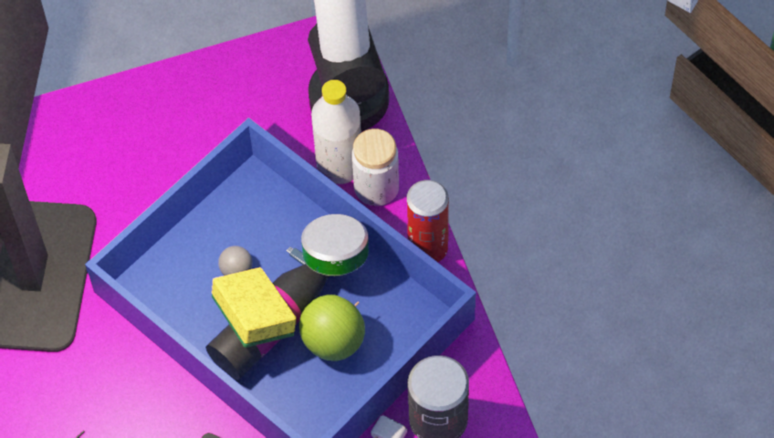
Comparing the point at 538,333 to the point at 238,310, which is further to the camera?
the point at 538,333

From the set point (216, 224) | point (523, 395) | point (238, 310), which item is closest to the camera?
point (238, 310)

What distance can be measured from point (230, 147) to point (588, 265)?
1.196m

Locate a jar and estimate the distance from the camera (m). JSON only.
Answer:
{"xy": [375, 167], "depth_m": 2.567}

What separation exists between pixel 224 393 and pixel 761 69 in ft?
4.310

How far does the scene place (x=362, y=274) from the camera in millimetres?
2596

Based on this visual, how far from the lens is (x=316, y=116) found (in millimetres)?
2567

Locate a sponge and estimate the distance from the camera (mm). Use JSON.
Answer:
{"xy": [253, 307], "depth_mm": 2478}

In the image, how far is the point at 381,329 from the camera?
255.3cm

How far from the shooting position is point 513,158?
3782mm

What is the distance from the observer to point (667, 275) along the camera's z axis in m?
3.645

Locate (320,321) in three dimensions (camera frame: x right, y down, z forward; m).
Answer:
(-0.083, 0.128, 2.470)

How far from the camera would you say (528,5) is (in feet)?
13.007

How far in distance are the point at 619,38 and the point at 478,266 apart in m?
0.590

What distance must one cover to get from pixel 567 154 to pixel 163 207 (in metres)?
1.362

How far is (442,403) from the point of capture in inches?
93.71

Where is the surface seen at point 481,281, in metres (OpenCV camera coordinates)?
(0.174, 0.115, 3.646)

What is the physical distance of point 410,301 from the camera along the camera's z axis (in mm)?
2574

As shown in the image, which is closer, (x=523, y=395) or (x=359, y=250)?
(x=359, y=250)
